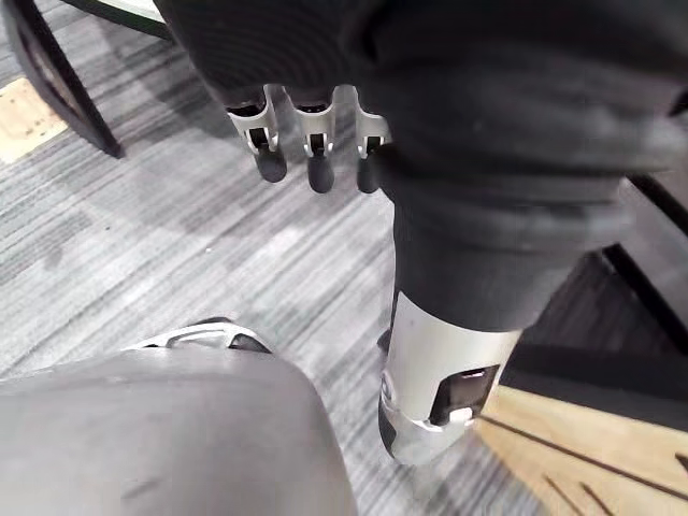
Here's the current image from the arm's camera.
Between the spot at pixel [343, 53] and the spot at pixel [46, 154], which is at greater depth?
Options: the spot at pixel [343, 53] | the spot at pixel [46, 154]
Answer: the spot at pixel [46, 154]
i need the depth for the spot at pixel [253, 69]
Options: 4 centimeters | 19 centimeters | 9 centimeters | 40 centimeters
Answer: 9 centimeters
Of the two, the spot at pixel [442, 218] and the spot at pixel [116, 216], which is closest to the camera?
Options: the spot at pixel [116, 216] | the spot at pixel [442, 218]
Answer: the spot at pixel [442, 218]
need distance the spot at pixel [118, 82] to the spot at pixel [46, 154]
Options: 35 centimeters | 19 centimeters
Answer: 19 centimeters
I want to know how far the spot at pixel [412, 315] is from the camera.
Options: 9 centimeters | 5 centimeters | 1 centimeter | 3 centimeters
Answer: 9 centimeters
